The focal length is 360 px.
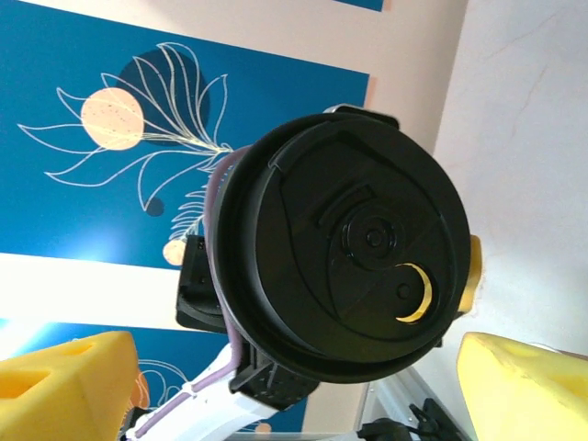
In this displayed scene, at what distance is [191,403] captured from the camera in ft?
1.106

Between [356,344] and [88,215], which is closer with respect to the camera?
[356,344]

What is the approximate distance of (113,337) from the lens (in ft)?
0.280

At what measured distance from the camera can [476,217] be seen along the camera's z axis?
523 mm

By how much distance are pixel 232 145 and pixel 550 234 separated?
489 millimetres

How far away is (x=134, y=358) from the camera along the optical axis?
0.303ft

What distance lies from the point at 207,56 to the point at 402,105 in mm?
364

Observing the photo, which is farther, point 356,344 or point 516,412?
point 356,344

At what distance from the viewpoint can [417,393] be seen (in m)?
0.606

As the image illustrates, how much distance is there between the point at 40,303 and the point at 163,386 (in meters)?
0.280

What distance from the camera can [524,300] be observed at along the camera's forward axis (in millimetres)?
423

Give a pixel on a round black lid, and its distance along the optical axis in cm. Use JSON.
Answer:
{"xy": [354, 249], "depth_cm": 10.2}

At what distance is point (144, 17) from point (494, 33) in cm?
54.7

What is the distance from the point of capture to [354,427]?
2.659ft

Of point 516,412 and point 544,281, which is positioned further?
point 544,281

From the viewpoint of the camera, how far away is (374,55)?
65.1cm

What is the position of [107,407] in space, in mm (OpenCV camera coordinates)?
(-42, 43, 82)

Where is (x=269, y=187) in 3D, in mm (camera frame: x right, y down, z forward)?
(-6, -9, 98)
